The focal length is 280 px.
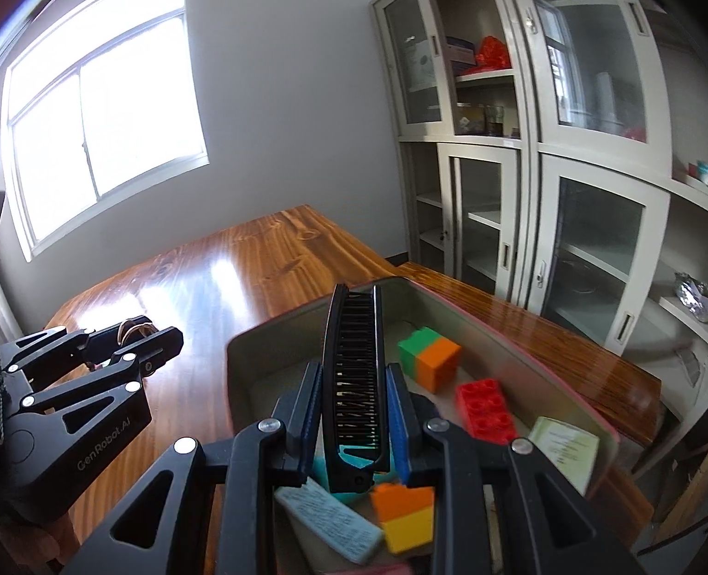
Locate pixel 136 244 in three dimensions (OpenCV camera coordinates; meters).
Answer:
(-1.091, -0.231, 1.112)

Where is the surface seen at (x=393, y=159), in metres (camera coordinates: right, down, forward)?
(0.217, -0.701, 1.429)

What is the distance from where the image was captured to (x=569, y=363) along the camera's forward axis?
532 mm

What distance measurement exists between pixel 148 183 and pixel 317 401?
1479 millimetres

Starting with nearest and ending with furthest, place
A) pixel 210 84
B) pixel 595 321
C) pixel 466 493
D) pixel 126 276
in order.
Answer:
pixel 466 493, pixel 126 276, pixel 595 321, pixel 210 84

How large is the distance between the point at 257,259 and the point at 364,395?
46.3 centimetres

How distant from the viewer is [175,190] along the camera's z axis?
110.5 centimetres

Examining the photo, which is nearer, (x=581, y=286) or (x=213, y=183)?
(x=581, y=286)

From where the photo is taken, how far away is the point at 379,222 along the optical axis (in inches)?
61.77

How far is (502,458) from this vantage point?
0.204ft

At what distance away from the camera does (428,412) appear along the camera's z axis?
8.5 cm

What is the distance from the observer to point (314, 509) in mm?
121

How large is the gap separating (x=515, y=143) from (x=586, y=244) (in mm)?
403

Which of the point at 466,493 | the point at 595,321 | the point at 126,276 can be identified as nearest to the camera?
the point at 466,493

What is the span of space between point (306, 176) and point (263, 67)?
0.621 metres

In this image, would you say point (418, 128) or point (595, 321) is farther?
point (418, 128)

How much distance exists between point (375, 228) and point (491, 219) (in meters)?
0.678

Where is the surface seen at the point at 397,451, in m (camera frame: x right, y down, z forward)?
(0.013, 0.049, 0.075)

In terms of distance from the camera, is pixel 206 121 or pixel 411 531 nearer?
pixel 411 531

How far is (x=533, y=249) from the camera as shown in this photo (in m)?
0.824

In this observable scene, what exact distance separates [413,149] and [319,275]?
1.270 m

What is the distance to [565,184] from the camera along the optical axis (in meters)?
0.624

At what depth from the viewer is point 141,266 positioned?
0.678m
